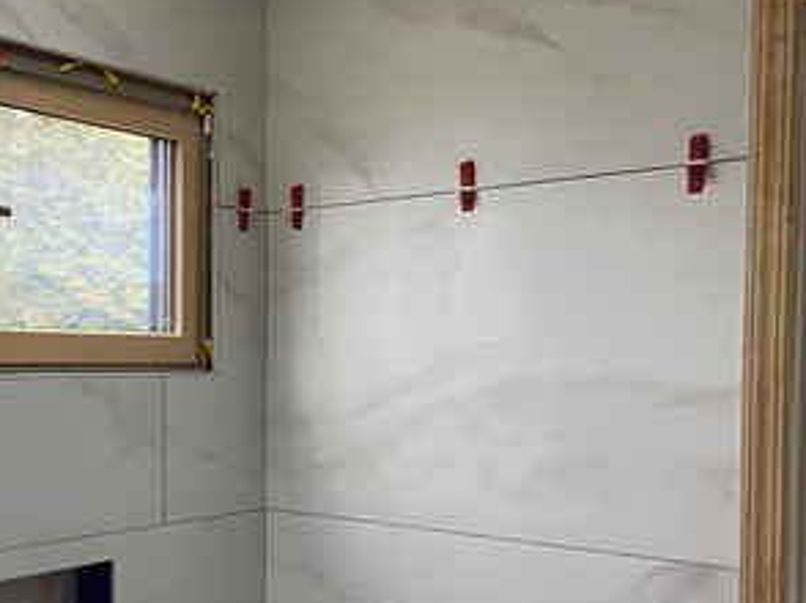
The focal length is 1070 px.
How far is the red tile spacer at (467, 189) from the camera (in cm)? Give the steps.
Edges: (466, 160), (469, 213)
Real size ~ 9.0 cm
Size in pixels = sqrt((469 - 466)**2 + (213 - 160)**2) = 53 px
Distance = focal length * real size / size in pixels = 1070 * 9.0 / 53 = 181.7 cm
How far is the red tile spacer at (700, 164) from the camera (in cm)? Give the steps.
Edges: (699, 133), (697, 195)
Real size ~ 8.9 cm
Size in pixels = sqrt((699 - 697)**2 + (195 - 133)**2) = 62 px
Distance = focal length * real size / size in pixels = 1070 * 8.9 / 62 = 153.6 cm
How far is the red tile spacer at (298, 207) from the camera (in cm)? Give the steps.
Edges: (297, 184), (298, 231)
Real size ~ 9.1 cm
Size in pixels = sqrt((298 - 297)**2 + (231 - 184)**2) = 47 px
Distance = focal length * real size / size in pixels = 1070 * 9.1 / 47 = 207.2 cm
